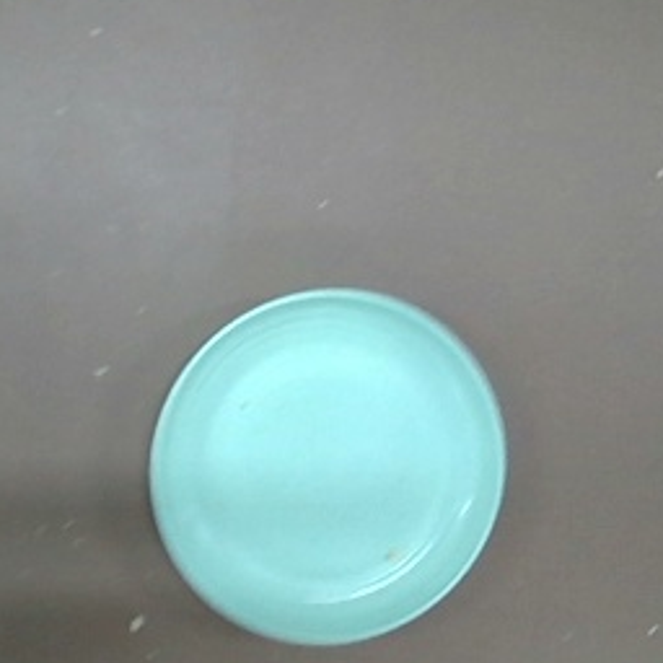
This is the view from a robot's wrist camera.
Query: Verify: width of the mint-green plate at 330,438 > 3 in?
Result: Yes
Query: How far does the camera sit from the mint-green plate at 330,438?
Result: About 22.5 in from the camera.
